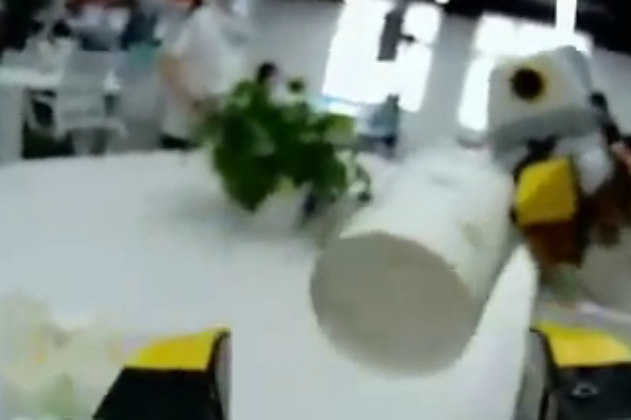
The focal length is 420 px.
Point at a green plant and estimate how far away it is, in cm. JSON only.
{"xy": [272, 143], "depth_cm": 75.8}
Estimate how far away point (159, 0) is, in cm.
508.6
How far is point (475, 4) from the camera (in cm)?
554.9
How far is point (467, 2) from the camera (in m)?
5.595
